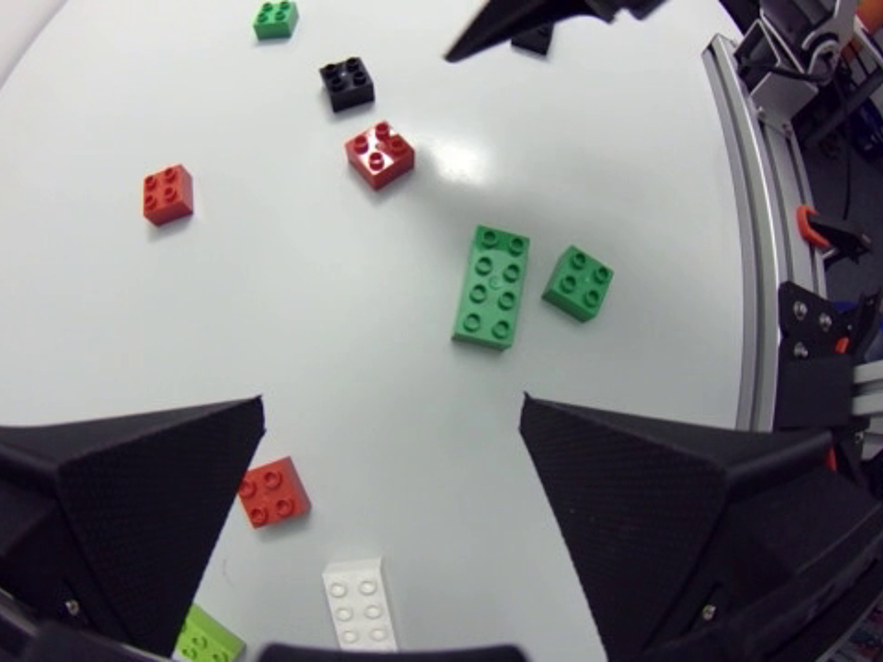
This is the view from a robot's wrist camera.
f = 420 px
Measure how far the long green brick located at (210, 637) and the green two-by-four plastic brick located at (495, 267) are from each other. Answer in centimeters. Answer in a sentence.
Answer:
Taking depth into account, the long green brick located at (210, 637) and the green two-by-four plastic brick located at (495, 267) are 28.0 cm apart.
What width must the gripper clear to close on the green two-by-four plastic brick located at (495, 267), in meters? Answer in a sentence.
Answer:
A grasp on the green two-by-four plastic brick located at (495, 267) requires a jaw opening of about 0.031 m.
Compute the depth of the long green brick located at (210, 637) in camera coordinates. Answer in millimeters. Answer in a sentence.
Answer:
Seen from the camera, the long green brick located at (210, 637) lies at a depth of 172 mm.
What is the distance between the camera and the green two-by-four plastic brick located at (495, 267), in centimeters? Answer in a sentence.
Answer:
The depth of the green two-by-four plastic brick located at (495, 267) is 22.1 cm.
